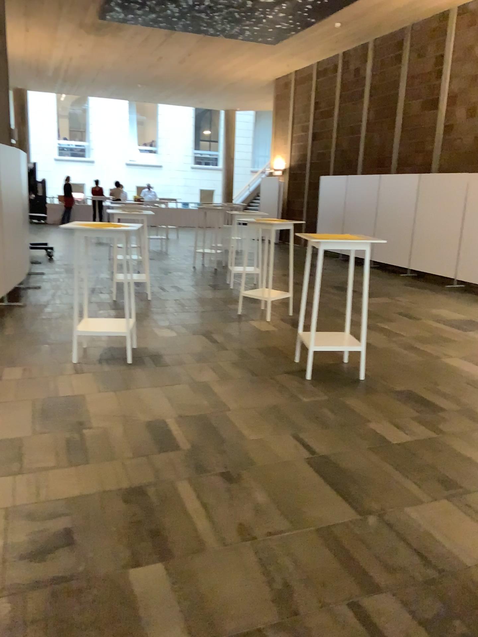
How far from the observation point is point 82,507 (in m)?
2.56

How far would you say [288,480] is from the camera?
2869 millimetres

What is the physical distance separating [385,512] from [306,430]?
93 cm

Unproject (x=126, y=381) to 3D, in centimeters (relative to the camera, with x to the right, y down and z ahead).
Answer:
(-90, 51, 422)

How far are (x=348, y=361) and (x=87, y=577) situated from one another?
10.7ft

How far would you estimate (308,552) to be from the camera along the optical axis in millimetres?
2303

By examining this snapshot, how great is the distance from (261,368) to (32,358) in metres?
2.01

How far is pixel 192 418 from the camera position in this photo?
359 centimetres

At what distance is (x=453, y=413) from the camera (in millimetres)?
3861

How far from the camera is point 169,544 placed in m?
2.33

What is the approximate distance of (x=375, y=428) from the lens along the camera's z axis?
3574mm

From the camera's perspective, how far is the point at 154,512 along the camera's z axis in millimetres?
2547

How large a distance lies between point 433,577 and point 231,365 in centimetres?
269

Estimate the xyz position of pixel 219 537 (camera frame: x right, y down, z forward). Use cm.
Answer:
(-9, 99, 238)

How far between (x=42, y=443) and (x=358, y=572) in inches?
77.4

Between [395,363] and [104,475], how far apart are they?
3.01 metres

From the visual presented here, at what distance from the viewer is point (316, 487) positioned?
2809mm

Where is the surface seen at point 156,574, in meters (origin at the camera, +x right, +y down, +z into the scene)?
(-0.34, 1.05, 2.15)
